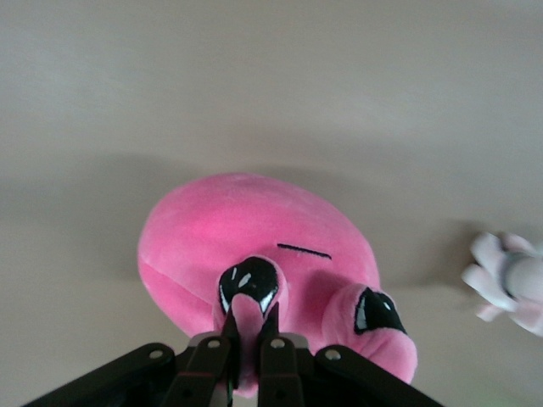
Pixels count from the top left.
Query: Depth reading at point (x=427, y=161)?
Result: around 47.8 cm
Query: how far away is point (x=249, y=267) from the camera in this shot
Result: around 16.0 cm
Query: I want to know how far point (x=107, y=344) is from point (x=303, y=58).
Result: around 45.9 cm
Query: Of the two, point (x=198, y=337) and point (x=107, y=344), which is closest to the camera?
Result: point (x=198, y=337)
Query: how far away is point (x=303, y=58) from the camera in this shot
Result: around 39.9 cm
